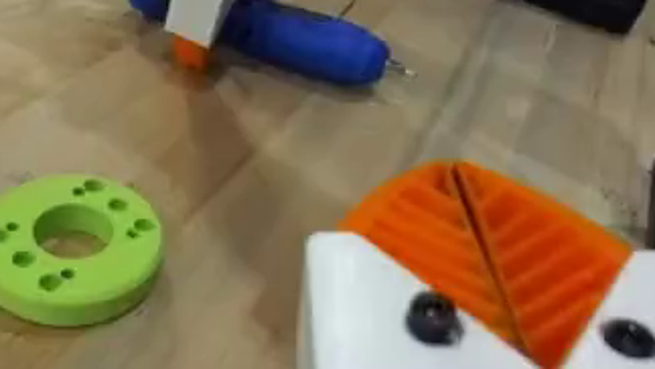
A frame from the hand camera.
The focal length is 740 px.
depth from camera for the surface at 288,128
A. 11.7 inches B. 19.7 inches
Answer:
B
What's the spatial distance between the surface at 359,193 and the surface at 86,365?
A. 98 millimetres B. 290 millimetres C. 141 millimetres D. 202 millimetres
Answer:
D
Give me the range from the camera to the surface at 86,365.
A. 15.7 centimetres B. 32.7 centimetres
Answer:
B
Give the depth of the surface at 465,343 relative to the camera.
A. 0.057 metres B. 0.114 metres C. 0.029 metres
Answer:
B
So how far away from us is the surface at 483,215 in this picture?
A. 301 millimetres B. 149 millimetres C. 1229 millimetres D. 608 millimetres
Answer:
B
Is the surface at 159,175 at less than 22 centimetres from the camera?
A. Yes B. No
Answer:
B
